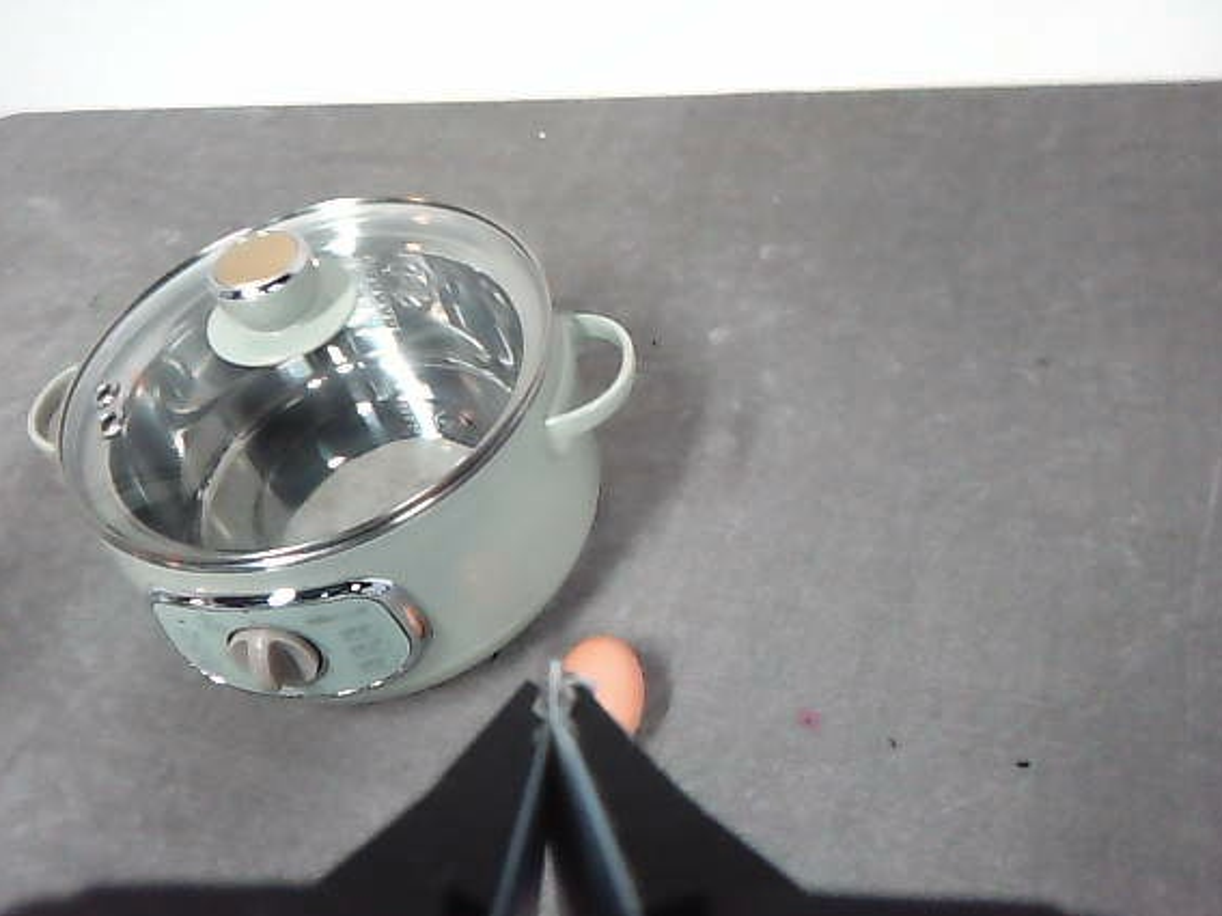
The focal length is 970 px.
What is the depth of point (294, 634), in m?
0.41
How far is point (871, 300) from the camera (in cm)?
59.8
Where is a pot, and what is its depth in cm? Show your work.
Pixel: (481, 552)
Opposite edges: (146, 591), (553, 309)
Apparent size = sqrt((553 - 146)**2 + (591 - 309)**2) = 495 px
Real size ~ 21.9 cm
Depth = focal length * real size / apparent size = 970 * 21.9 / 495 = 42.9 cm
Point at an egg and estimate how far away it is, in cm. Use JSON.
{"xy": [608, 675], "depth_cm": 43.6}
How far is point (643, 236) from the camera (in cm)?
68.0
